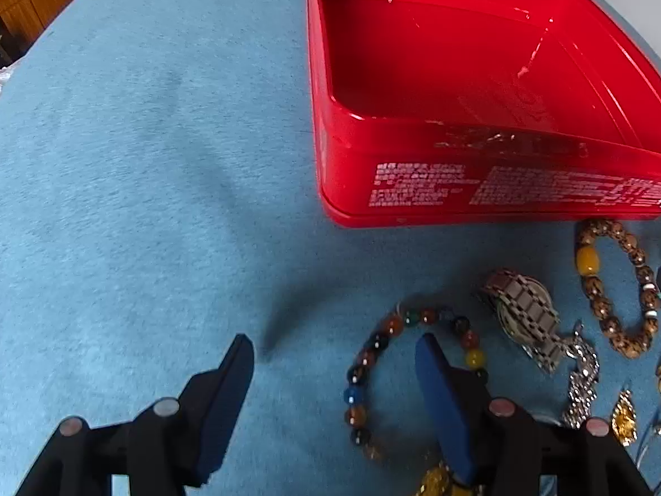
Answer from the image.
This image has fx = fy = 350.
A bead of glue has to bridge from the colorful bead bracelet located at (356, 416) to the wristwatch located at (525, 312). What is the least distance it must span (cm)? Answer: 1.2
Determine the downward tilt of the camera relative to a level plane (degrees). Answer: 66
